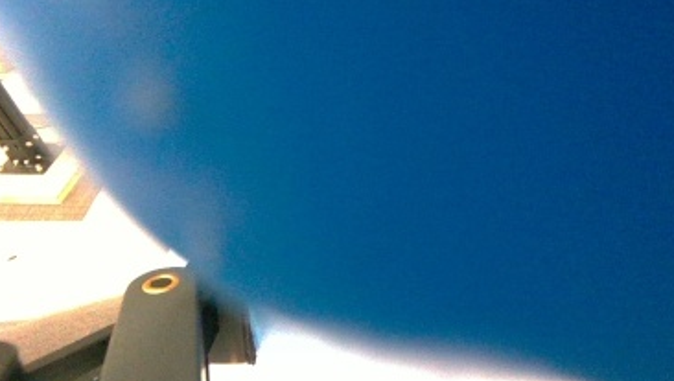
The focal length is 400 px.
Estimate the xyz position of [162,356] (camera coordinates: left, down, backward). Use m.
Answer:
(0.025, 0.024, -0.057)

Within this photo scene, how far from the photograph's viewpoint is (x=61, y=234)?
1.271m

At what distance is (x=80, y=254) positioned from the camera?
121.4cm

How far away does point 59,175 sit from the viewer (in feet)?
4.827

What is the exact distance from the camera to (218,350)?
0.078 m

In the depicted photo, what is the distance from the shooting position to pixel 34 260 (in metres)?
1.205

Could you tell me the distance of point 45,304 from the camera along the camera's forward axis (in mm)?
1091

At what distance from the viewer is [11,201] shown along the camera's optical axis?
4.537 feet

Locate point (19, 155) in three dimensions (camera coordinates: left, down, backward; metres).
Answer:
(1.235, -0.136, -1.553)

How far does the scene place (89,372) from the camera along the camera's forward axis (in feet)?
0.217

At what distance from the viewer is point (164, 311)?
6.6 cm
